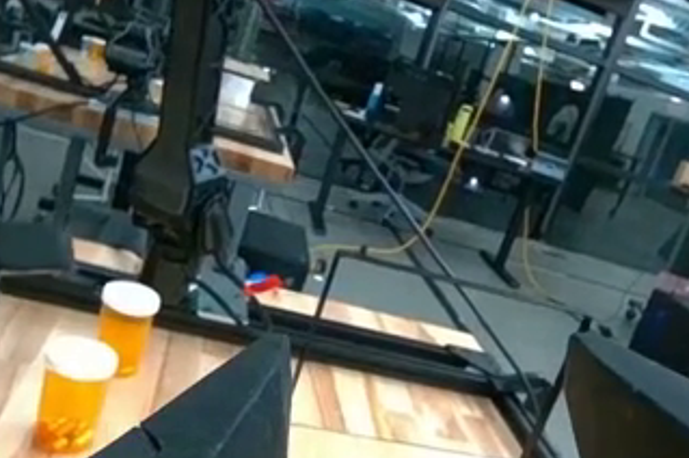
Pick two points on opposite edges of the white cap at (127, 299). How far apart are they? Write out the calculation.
Real span ≈ 4.3 cm
Edges: (102, 299), (158, 299)
Apparent span = 158 − 102 = 56 px
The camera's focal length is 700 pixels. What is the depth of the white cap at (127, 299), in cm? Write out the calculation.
Depth = focal length × real span ÷ apparent span = 700 × 4.3 ÷ 56 = 53.8 cm
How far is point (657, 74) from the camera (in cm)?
486.7
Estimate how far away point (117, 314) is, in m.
0.55
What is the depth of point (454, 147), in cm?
477.8
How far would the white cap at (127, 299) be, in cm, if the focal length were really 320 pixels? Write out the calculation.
Depth = focal length × real span ÷ apparent span = 320 × 4.3 ÷ 56 = 24.6 cm
